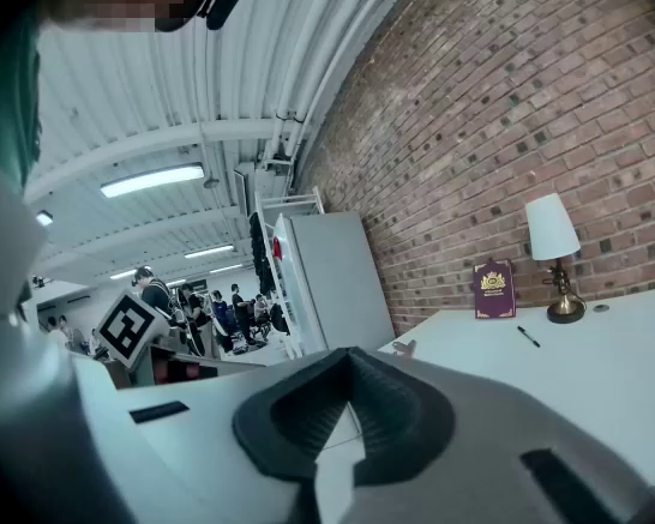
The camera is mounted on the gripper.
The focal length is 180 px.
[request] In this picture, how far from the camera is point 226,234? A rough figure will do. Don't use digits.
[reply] four hundred ten centimetres
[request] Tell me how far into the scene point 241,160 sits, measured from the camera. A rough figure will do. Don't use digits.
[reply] two hundred twenty-one centimetres
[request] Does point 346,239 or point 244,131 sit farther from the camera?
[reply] point 244,131
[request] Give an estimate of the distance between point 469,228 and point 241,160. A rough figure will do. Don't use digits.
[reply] two hundred seventy-one centimetres
